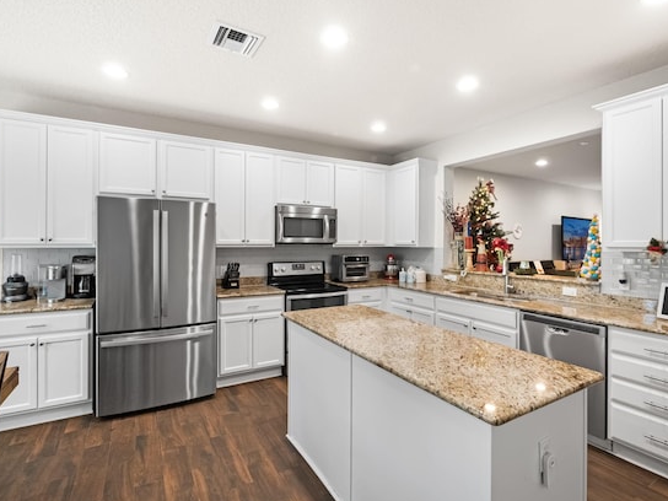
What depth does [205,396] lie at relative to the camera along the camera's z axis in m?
3.33

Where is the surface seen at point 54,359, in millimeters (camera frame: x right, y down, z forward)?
(-2202, 852, 2864)

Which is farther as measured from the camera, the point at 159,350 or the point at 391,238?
the point at 391,238

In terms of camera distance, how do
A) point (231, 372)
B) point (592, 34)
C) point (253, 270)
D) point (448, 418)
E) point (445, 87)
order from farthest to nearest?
point (253, 270) > point (231, 372) > point (445, 87) > point (592, 34) > point (448, 418)

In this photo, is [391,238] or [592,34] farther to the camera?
[391,238]

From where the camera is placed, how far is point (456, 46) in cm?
231

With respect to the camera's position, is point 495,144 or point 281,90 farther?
point 495,144

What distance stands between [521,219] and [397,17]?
19.6 feet

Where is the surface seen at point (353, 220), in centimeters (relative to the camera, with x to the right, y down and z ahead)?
(25, -40, 464)

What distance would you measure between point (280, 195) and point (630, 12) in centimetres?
322

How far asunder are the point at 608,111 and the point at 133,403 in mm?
4383

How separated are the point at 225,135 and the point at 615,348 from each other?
411 centimetres

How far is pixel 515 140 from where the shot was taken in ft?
11.7

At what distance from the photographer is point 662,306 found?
8.02 feet

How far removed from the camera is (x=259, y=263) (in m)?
4.35

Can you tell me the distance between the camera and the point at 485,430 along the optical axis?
3.68 ft

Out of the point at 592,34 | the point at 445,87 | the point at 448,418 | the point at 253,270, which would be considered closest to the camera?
the point at 448,418

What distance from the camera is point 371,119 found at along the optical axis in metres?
3.78

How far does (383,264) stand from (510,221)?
3.07 metres

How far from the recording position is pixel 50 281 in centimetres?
305

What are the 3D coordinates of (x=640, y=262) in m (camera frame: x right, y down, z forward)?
(2.37, 0.09, 2.73)

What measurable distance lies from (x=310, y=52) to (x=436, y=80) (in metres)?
1.08

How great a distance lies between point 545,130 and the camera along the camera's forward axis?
10.8ft
